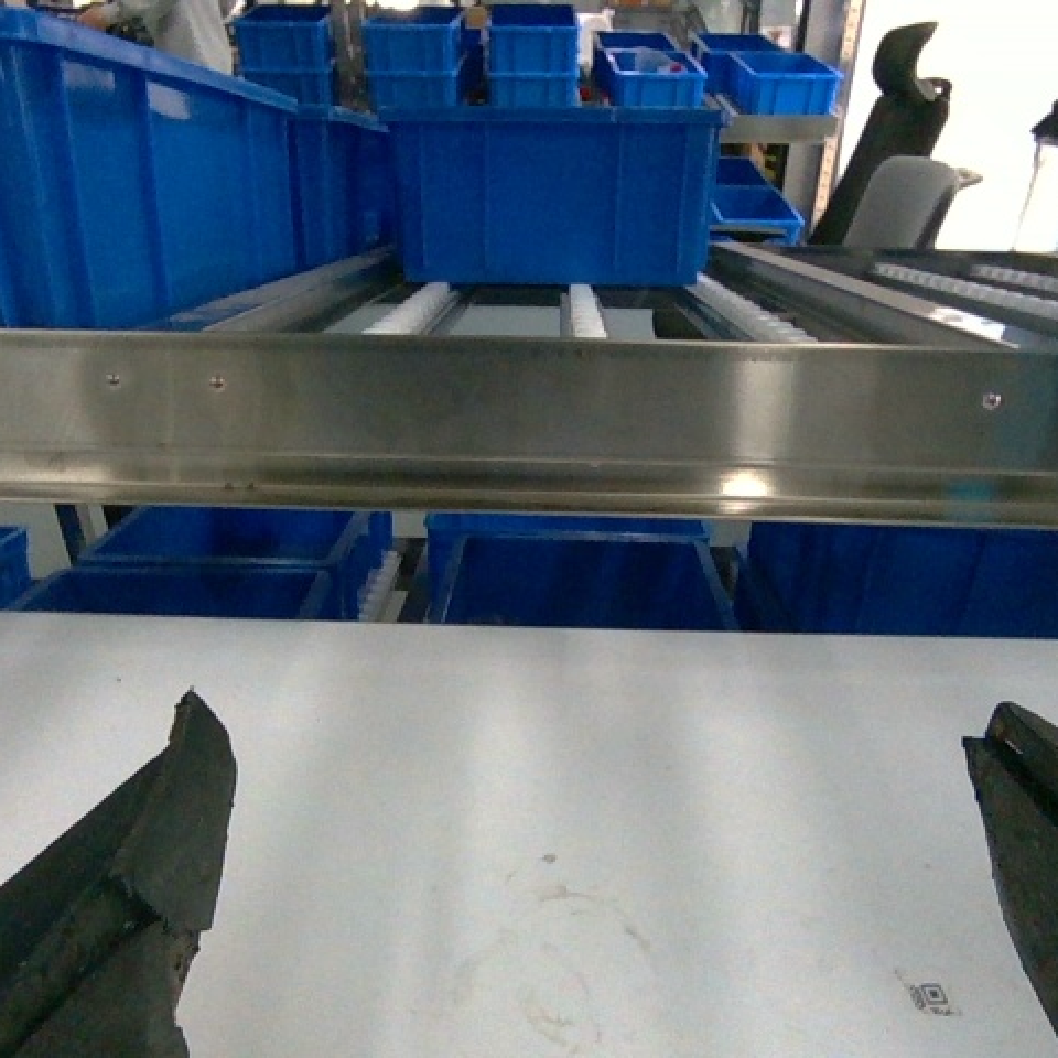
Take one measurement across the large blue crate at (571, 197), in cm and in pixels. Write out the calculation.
Real size ≈ 30.9 cm
Edge pixels: (400, 197), (708, 197)
Size in the image = 708 − 400 = 308 px
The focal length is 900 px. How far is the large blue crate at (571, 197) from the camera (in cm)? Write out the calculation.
Distance from the camera = focal length × real size / size in the image = 900 × 30.9 / 308 = 90.3 cm
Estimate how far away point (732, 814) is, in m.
0.431
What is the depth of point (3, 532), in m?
1.348
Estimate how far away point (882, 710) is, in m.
0.503
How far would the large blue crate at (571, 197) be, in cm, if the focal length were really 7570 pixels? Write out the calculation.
Distance from the camera = focal length × real size / size in the image = 7570 × 30.9 / 308 = 759.5 cm
